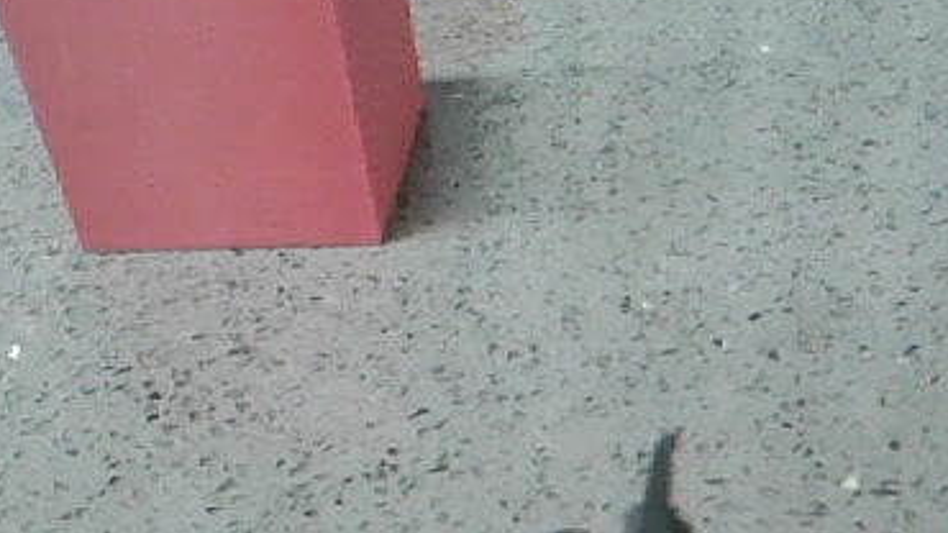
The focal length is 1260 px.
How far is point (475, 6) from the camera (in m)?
0.349
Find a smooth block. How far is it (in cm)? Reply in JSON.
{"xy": [213, 60], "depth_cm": 23.2}
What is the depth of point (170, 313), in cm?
24.0
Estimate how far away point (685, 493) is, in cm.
19.3
